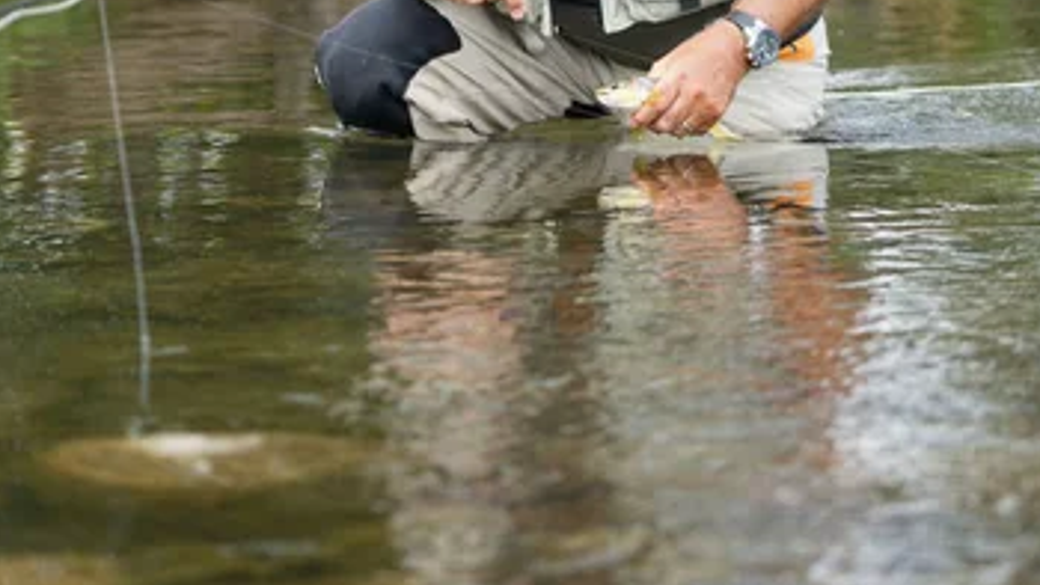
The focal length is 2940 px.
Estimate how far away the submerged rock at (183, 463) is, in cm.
297.3
